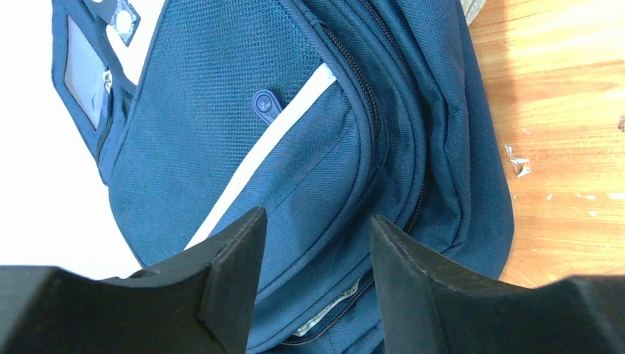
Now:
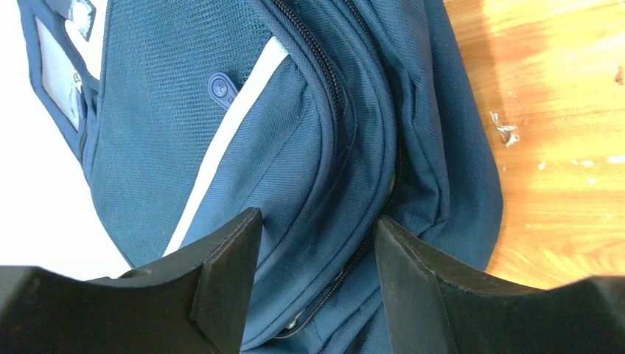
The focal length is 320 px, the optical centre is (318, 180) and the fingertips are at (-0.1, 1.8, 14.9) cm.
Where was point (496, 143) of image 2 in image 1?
[509, 173]
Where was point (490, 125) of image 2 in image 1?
[504, 156]
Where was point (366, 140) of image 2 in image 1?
[397, 161]
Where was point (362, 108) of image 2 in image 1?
[395, 132]
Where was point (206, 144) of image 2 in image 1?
[241, 153]
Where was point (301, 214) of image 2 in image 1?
[332, 225]
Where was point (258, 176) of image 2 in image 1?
[290, 187]
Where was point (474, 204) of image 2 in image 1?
[489, 227]
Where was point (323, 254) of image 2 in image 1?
[344, 265]
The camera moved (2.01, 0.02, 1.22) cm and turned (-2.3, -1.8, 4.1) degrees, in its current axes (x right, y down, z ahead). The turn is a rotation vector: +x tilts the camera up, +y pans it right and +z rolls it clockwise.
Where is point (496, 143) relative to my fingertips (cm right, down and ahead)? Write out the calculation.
Match in image 1: (509, 173)
Lens distortion: small
Corrected for the turn = (509, 173) rotated by (2.3, 1.8, -4.1) degrees = (522, 146)
Parallax in x = 522 - 496 = 26 px
Pixels from centre = 522 - 318 = 204 px
Depth = (focal length * move right - pixels from centre * move ahead) / parallax = (320 * 2.01 - 204 * 1.22) / 26 = (643.2 - 248.88) / 26 = 394.32 / 26 = 15.2 cm
Right of the camera: about 8.6 cm
Down from the camera: about -1.8 cm
Offset = (right, down, depth) - fingertips = (8.6, -1.8, 15.2) - (-0.1, 1.8, 14.9) = (8.7, -3.6, 0.3) cm
If I closed now, would that point be between the fingertips? no
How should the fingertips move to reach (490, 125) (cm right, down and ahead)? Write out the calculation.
Match in image 1: (504, 156)
Lens distortion: small
Corrected for the turn = (504, 156) rotated by (2.3, 1.8, -4.1) degrees = (516, 129)
Parallax in x = 516 - 490 = 26 px
Pixels from centre = 516 - 318 = 198 px
Depth = (focal length * move right - pixels from centre * move ahead) / parallax = (320 * 2.01 - 198 * 1.22) / 26 = (643.2 - 241.56) / 26 = 401.64 / 26 = 15.4 cm
Right of the camera = (x - centre x) * depth / focal length = (490 - 318) * 15.4 / 320 = 8.3 cm
Down from the camera = (y - centre y) * depth / focal length = (125 - 180) * 15.4 / 320 = -2.6 cm
Offset = (right, down, depth) - fingertips = (8.3, -2.6, 15.4) - (-0.1, 1.8, 14.9) = (8.4, -4.4, 0.5) cm
If I closed now, would that point be between the fingertips? no
